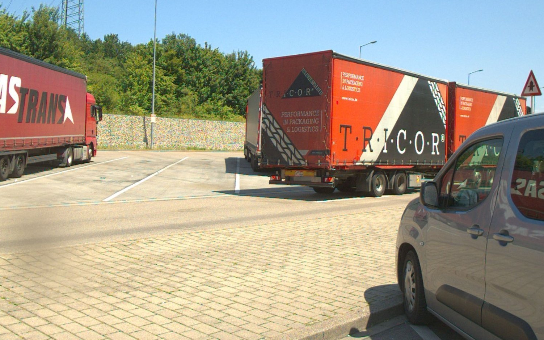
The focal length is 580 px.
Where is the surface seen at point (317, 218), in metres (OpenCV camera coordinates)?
(0.86, 0.88, 11.22)

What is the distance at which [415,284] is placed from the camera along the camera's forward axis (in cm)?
540

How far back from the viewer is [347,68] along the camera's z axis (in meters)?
16.9

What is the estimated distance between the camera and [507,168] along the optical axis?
3.87m

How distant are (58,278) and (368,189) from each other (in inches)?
531

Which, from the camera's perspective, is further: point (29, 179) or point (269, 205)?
point (29, 179)

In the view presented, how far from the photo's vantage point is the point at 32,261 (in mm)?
6606

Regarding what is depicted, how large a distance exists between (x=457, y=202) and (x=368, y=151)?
13367 millimetres

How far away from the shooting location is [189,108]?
54.5m

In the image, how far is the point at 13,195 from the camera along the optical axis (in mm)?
15512

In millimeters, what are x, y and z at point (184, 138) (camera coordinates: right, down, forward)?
(-7638, -2589, 50885)

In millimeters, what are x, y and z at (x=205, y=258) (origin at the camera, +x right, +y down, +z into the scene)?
(-812, 1037, 7183)

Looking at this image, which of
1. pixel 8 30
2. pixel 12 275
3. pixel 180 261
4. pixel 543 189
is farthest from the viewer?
pixel 8 30

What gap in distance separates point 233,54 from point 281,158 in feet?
149

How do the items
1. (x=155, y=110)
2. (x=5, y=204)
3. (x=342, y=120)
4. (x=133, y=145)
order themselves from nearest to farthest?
(x=5, y=204)
(x=342, y=120)
(x=133, y=145)
(x=155, y=110)

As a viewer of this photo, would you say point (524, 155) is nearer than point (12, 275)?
Yes

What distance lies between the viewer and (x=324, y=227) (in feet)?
33.2

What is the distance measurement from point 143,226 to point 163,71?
43.4 m

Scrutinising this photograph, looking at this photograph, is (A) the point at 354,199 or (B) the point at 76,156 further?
(B) the point at 76,156

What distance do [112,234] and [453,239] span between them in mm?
6357

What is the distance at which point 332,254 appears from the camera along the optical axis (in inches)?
311

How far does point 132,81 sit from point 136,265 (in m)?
45.7

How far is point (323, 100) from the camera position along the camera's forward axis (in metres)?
16.3
